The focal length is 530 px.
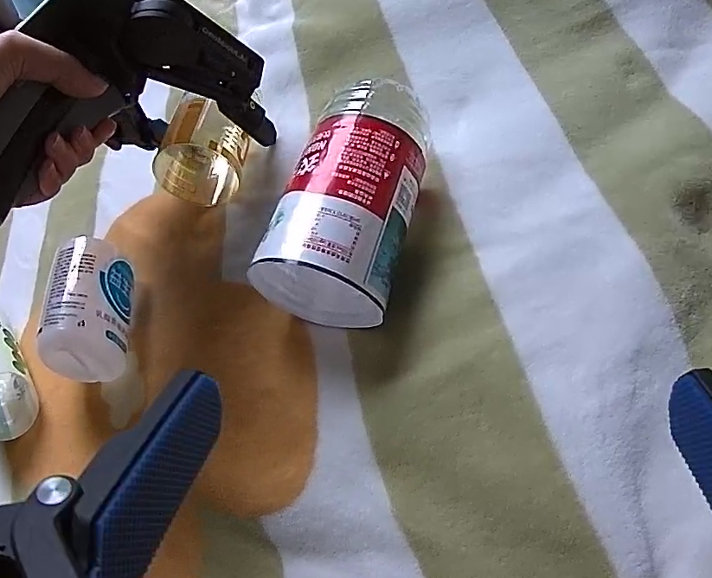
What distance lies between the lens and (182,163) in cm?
31.6

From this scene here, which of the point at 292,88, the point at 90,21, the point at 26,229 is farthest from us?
the point at 26,229

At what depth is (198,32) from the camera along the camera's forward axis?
0.779 feet

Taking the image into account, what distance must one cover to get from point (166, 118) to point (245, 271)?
0.655ft

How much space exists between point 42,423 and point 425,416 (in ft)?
0.885

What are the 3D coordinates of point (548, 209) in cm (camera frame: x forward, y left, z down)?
(24.7, -9.4, -3.8)

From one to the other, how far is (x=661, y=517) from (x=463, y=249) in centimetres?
15.4

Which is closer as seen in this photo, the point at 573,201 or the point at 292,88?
the point at 573,201

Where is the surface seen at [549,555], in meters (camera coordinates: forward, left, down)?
(0.178, -0.069, 0.105)

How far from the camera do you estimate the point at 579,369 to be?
0.206m

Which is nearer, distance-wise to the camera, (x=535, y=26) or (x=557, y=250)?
(x=557, y=250)

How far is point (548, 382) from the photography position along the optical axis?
0.686 feet

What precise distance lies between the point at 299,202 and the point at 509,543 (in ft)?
0.557

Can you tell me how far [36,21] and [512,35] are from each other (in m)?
0.285

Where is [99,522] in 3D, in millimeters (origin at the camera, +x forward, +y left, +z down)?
(75, 44, 39)

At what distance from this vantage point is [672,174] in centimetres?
22.8

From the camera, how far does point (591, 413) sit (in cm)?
19.6

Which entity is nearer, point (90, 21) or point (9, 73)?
point (9, 73)

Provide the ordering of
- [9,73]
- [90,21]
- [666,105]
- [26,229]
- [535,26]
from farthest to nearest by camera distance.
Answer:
1. [26,229]
2. [535,26]
3. [666,105]
4. [90,21]
5. [9,73]

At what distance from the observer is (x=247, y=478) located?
24.7cm

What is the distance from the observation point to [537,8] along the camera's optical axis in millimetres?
302

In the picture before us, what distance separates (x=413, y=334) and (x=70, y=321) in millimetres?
193

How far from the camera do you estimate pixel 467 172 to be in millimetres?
277
